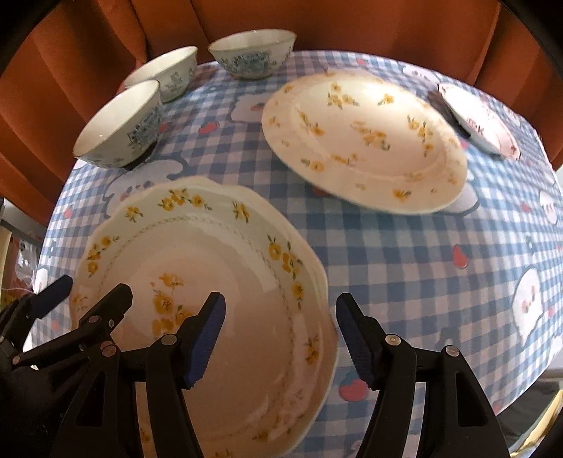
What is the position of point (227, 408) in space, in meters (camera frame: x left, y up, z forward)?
(0.033, -0.106, 0.105)

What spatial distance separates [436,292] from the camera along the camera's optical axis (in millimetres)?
136

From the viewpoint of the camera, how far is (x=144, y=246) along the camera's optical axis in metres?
0.151

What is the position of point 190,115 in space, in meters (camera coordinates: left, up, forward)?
(0.121, 0.170, 0.239)

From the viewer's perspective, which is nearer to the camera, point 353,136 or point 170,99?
point 353,136

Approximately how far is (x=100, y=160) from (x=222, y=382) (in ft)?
0.748

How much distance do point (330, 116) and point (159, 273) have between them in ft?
0.729

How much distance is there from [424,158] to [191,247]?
0.739 ft

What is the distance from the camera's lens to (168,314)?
0.451ft

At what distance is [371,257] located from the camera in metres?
0.152

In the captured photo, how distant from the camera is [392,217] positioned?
162mm

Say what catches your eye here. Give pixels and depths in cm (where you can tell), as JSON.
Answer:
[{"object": "small pink-patterned dish", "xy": [478, 119]}, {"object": "round table", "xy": [421, 281], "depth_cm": 14.1}]

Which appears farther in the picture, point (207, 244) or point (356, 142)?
point (356, 142)

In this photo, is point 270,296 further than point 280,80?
No

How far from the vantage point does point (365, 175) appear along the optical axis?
14.0 centimetres

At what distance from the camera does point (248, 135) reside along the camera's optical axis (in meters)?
0.209

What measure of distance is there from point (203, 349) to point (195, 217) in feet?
0.326

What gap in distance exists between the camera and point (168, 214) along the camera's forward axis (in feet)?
0.492
